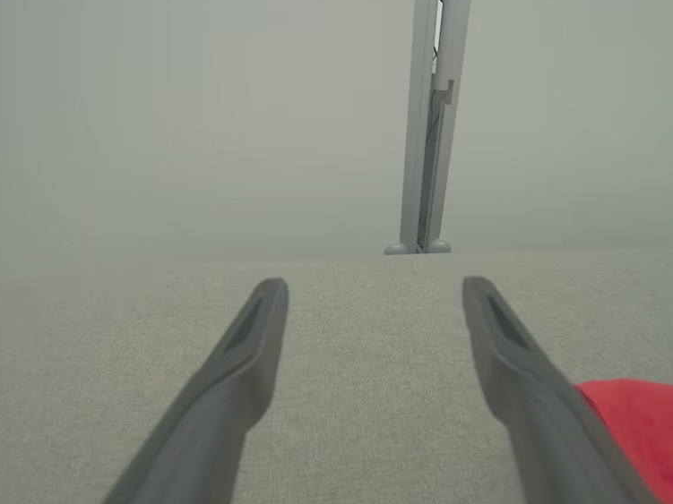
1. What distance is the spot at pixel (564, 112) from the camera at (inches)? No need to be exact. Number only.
26
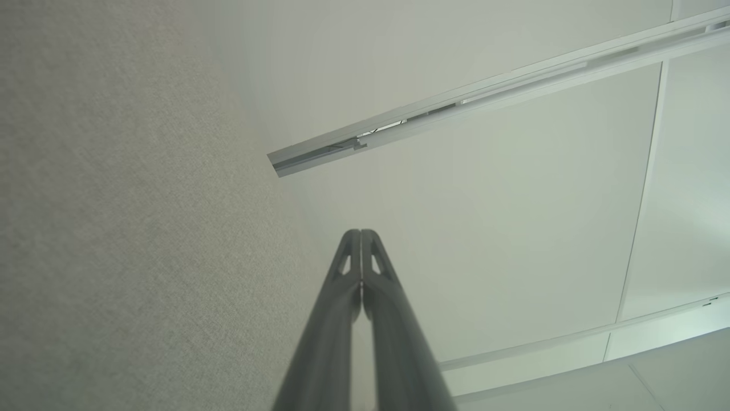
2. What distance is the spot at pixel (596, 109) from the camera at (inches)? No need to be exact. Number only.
24
